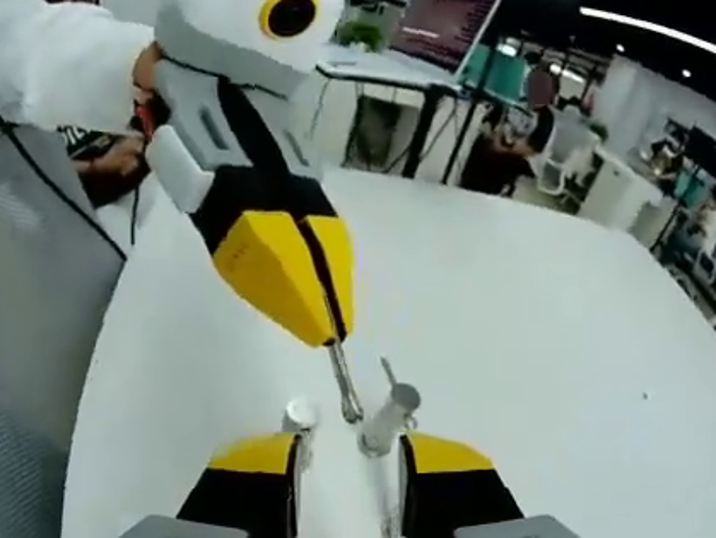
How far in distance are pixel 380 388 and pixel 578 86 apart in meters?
6.093

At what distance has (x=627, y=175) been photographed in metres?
2.484

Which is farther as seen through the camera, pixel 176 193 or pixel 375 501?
pixel 375 501

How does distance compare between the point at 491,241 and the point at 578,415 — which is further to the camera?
the point at 491,241

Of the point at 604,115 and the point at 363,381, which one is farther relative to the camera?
the point at 604,115

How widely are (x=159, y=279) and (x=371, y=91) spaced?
1837mm

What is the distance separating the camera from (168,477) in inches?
6.83

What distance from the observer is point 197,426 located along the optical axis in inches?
8.18

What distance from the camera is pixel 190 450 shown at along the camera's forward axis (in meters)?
0.193

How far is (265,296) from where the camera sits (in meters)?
0.113

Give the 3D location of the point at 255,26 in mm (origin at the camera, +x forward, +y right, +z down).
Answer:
(123, -41, -103)

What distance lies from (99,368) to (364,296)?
249mm

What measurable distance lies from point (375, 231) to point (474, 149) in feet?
6.761

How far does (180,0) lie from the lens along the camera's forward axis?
0.353 feet

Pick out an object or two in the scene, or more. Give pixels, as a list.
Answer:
- cotter pin (347, 380)

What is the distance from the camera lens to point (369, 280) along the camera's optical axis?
377 millimetres

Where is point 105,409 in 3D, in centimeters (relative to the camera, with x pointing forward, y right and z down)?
(19.1, -17.3, 9.7)

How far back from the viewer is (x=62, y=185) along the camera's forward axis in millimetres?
228
